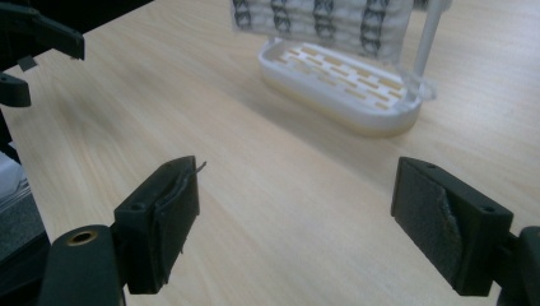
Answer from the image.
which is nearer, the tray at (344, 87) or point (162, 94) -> The tray at (344, 87).
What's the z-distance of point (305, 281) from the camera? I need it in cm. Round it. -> 16 cm.
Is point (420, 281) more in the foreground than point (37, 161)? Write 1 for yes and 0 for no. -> 1
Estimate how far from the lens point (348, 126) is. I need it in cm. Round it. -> 23 cm.
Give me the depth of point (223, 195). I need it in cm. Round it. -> 21 cm.
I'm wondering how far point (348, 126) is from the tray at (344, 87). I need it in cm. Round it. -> 4 cm.
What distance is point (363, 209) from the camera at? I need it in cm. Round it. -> 19 cm.
